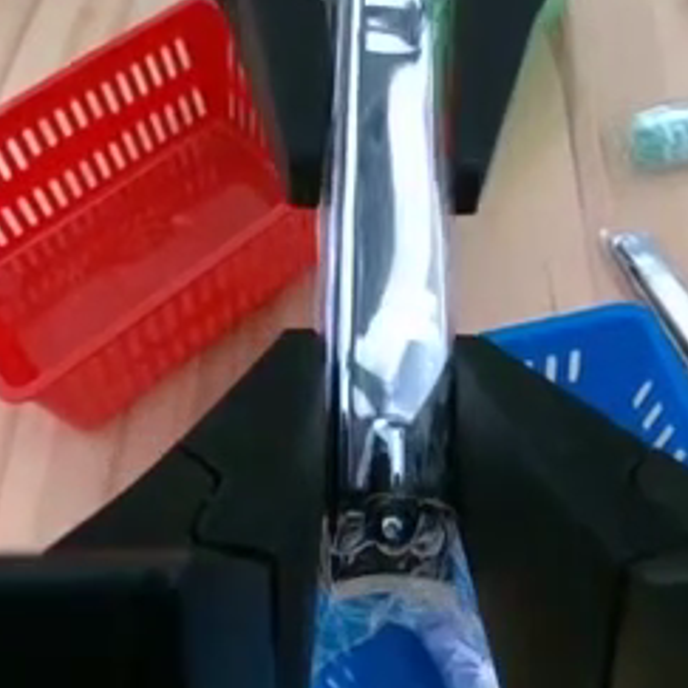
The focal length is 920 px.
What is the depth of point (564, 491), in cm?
6.8
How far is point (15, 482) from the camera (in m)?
0.30
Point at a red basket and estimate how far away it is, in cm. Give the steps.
Location: (86, 216)
Edge pixels: (29, 87), (190, 357)
Size in the image = √((190 − 29)² + (357 − 87)²) = 314 px
Physical size ≈ 11.5 cm
Depth = focal length × physical size ÷ size in the image = 920 × 11.5 ÷ 314 = 33.7 cm
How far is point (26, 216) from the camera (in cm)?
35.5
